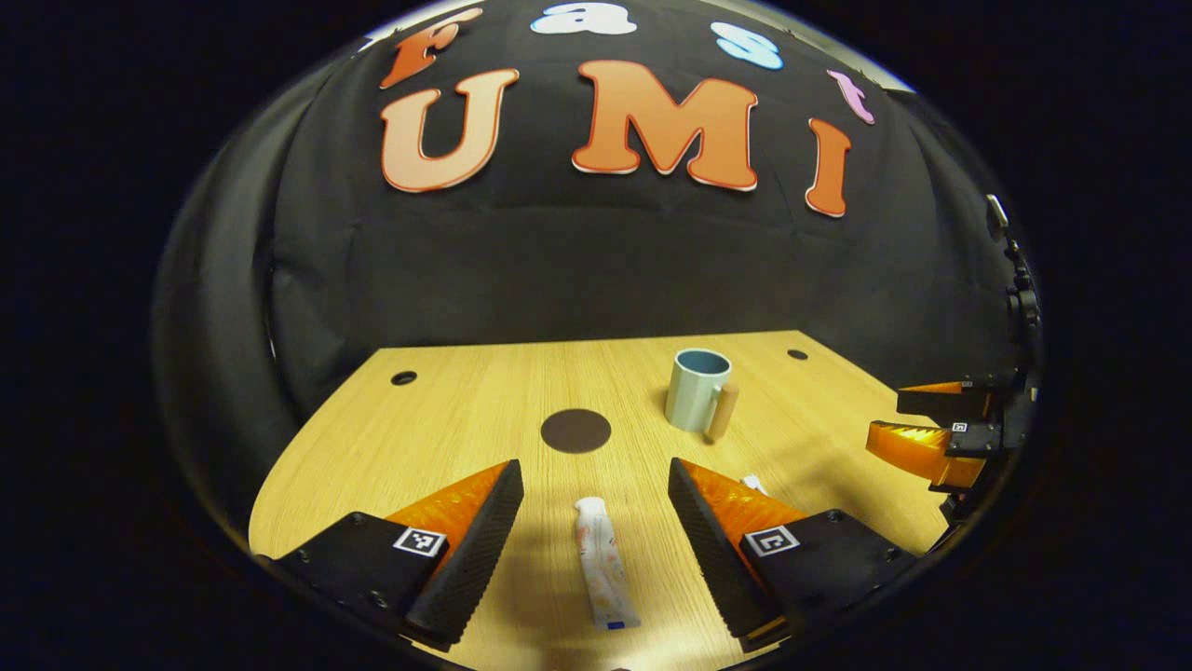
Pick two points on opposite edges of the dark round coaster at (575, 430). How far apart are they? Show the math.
True size ≈ 9.0 cm
Edge pixels: (540, 431), (611, 431)
Size in pixels = 611 - 540 = 71 px
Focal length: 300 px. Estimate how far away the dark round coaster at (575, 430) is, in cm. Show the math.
Distance from the camera = focal length * true size / size in pixels = 300 * 9.0 / 71 = 38.0 cm
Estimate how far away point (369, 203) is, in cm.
37.8
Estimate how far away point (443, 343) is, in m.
0.571
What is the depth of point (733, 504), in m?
0.090
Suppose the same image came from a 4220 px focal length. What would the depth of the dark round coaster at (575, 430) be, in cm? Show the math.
Distance from the camera = focal length * true size / size in pixels = 4220 * 9.0 / 71 = 534.9 cm
